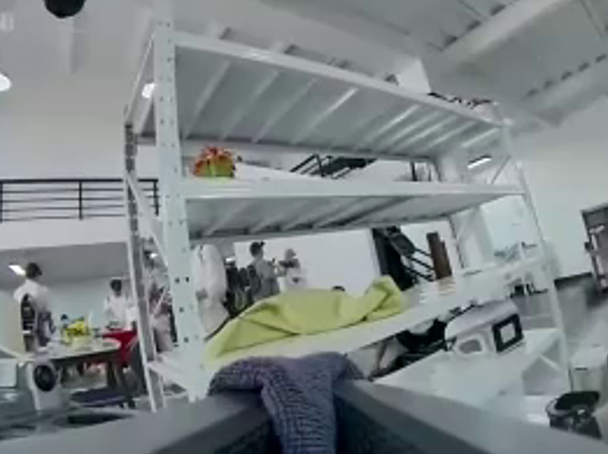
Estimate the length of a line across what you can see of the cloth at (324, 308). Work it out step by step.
Physical size ≈ 54.3 cm
Endpoints: (218, 333), (398, 291)
Size in the image = √((398 − 218)² + (333 − 291)²) = 185 px
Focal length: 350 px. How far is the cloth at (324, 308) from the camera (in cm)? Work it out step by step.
Distance from the camera = focal length × physical size / size in the image = 350 × 54.3 / 185 = 102.7 cm
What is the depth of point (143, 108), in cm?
114.8
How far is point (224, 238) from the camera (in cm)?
138.6
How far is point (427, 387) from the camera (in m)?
1.377
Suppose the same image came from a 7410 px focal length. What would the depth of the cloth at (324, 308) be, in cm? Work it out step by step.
Distance from the camera = focal length × physical size / size in the image = 7410 × 54.3 / 185 = 2174.9 cm
